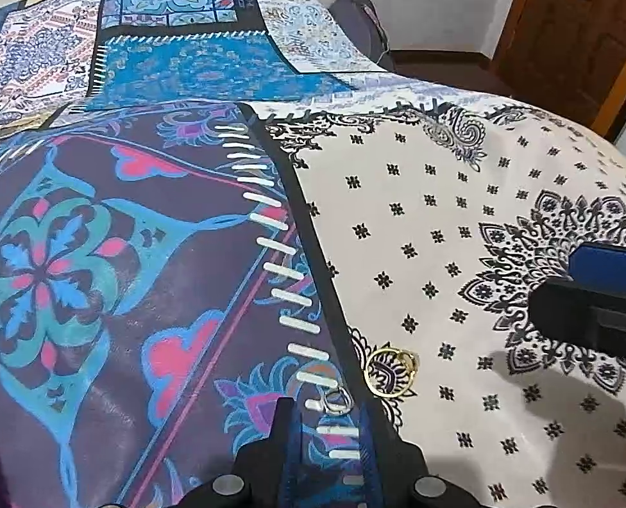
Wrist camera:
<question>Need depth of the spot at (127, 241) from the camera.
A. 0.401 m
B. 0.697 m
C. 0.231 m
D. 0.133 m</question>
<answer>D.</answer>
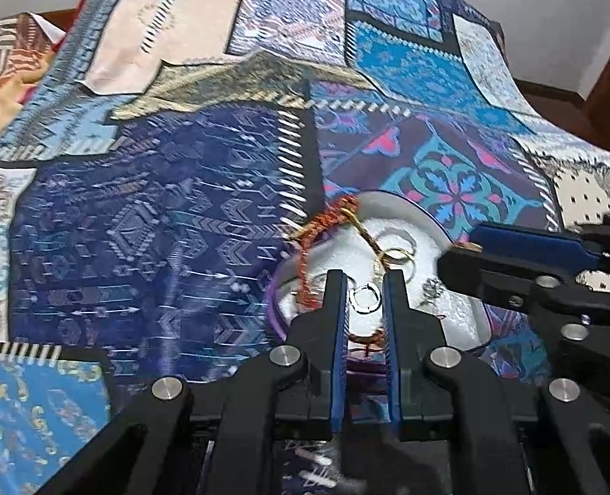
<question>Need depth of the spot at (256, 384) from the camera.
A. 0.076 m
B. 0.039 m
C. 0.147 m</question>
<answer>A.</answer>
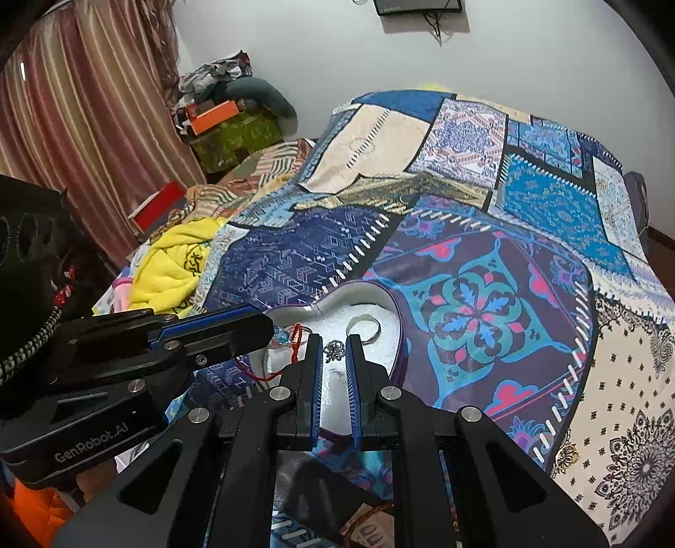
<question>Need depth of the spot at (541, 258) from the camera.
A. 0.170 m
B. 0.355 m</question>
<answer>A.</answer>
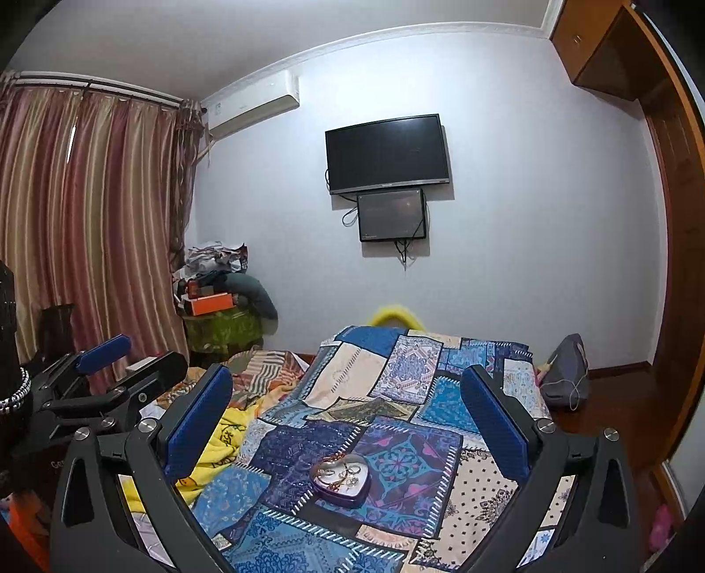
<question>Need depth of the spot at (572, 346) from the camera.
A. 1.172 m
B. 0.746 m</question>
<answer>A.</answer>
